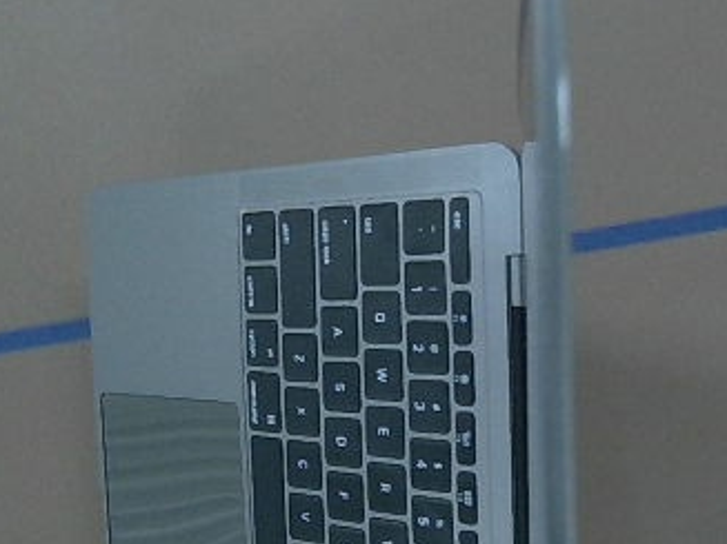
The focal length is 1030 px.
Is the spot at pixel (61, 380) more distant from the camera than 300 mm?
Yes.
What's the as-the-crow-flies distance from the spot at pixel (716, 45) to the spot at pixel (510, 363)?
226 mm.
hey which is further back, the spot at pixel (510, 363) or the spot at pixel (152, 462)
The spot at pixel (152, 462).
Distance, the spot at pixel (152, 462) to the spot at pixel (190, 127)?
161 mm.
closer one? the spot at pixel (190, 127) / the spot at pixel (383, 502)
The spot at pixel (383, 502).
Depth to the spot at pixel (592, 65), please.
452 mm.
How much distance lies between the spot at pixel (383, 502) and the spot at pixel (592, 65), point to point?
229 mm.
